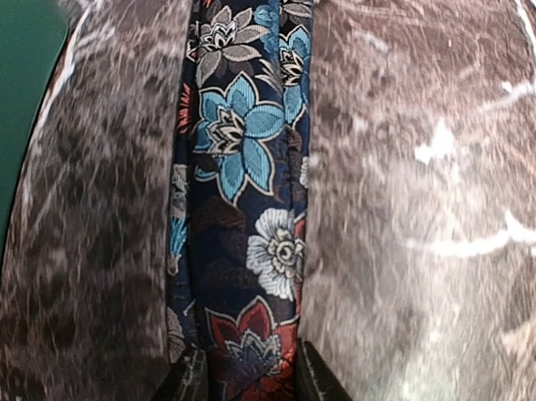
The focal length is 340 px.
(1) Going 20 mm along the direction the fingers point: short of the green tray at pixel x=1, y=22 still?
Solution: yes
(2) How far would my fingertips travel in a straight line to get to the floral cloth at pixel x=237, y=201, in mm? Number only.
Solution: 49
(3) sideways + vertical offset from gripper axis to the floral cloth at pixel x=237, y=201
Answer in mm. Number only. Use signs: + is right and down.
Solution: [-4, -41]
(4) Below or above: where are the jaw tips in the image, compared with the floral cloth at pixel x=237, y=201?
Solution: below
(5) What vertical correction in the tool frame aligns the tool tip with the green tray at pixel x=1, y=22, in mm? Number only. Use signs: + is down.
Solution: -103
